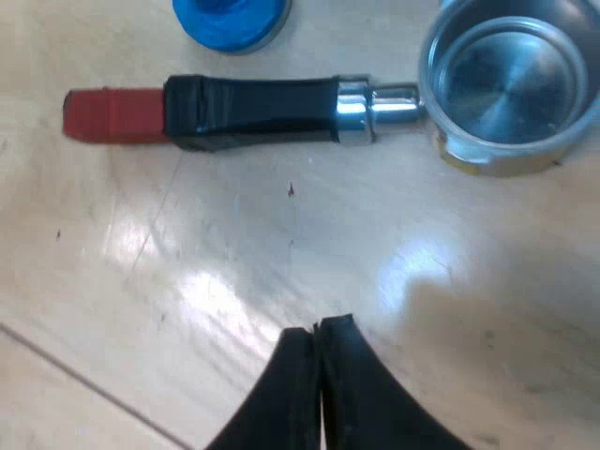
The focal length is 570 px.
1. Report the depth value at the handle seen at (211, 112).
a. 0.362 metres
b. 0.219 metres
b
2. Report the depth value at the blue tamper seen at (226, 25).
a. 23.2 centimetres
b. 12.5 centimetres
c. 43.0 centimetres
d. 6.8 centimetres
a
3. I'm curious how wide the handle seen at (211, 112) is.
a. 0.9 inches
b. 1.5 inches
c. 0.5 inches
a
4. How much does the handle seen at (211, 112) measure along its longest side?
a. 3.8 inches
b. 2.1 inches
a
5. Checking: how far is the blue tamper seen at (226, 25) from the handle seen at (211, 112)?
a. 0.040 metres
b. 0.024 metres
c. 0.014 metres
a
